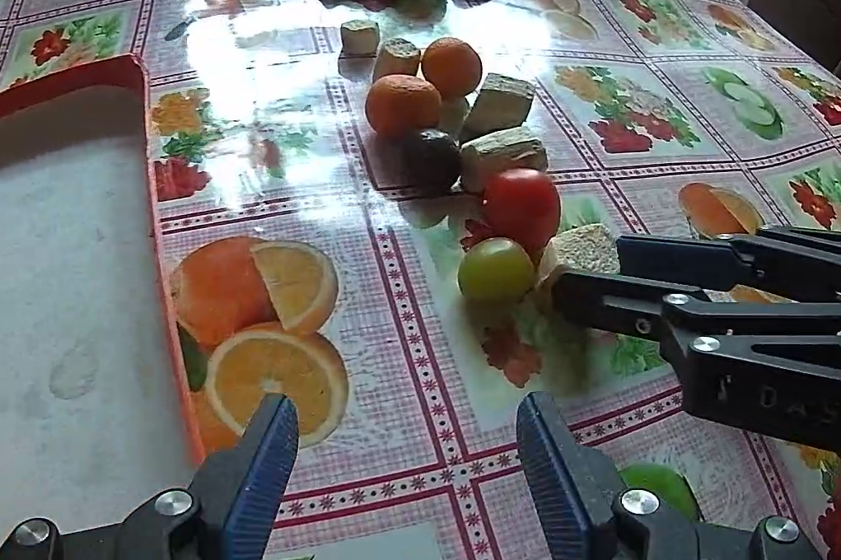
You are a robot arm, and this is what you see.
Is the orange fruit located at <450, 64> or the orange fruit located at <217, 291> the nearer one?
orange fruit located at <217, 291>
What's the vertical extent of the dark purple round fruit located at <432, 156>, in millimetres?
21
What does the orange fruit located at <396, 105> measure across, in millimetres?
35
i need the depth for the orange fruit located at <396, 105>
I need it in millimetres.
223
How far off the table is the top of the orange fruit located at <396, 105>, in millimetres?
29
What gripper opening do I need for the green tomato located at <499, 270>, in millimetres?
28
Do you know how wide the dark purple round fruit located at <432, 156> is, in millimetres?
24
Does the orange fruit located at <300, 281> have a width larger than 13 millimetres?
yep
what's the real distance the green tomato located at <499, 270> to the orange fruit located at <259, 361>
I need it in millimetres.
90
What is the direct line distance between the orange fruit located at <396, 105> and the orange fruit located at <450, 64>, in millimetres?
52
